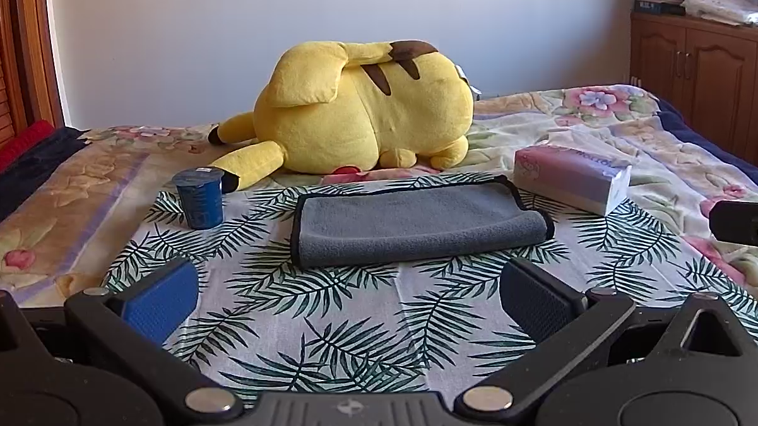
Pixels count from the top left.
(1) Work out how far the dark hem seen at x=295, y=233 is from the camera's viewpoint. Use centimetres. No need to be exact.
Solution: The depth is 51 cm.
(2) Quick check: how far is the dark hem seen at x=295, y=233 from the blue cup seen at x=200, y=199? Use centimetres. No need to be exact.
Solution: ~13 cm
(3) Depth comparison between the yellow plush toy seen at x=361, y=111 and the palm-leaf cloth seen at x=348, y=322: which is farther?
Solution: The yellow plush toy is deeper.
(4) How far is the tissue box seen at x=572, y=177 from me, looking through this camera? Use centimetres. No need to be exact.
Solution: About 56 cm from the camera.
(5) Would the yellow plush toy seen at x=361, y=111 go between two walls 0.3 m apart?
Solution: yes
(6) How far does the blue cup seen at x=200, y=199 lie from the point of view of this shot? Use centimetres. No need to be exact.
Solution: 55 cm from the camera.
